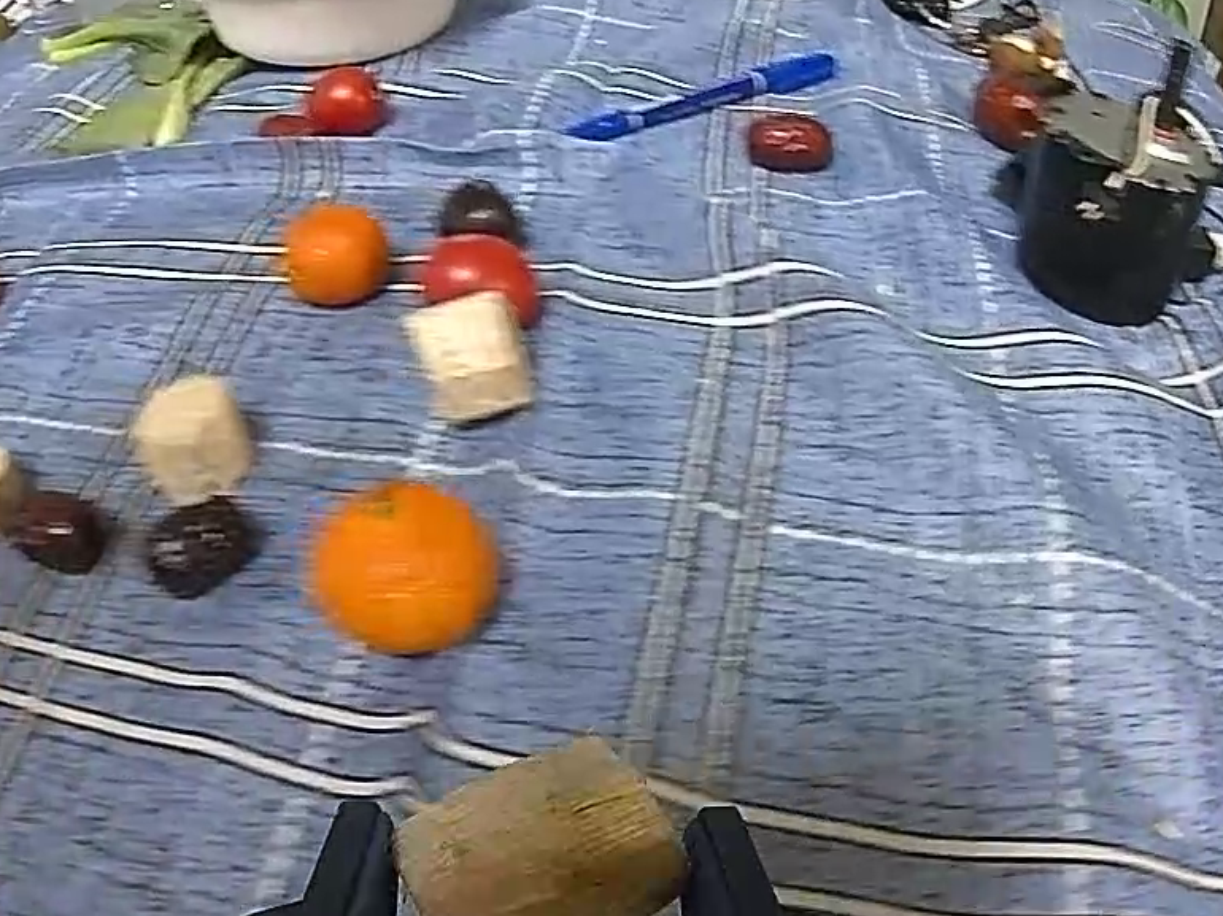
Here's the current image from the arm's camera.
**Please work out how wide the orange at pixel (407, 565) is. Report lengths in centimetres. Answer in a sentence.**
The physical width of the orange at pixel (407, 565) comes out to 3.7 centimetres.

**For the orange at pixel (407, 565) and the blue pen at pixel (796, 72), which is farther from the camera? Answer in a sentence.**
Of the two, the orange at pixel (407, 565) and the blue pen at pixel (796, 72), the farther is the blue pen.

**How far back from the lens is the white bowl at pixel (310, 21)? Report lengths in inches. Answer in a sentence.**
The camera sees the white bowl at pixel (310, 21) at a depth of 14.0 inches.

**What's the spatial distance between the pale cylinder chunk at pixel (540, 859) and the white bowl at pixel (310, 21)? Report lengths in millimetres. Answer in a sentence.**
The real-world distance between the pale cylinder chunk at pixel (540, 859) and the white bowl at pixel (310, 21) is approximately 373 millimetres.

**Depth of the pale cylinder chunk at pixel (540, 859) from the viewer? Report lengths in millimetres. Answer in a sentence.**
From where the picture was taken, the pale cylinder chunk at pixel (540, 859) is about 110 millimetres away.

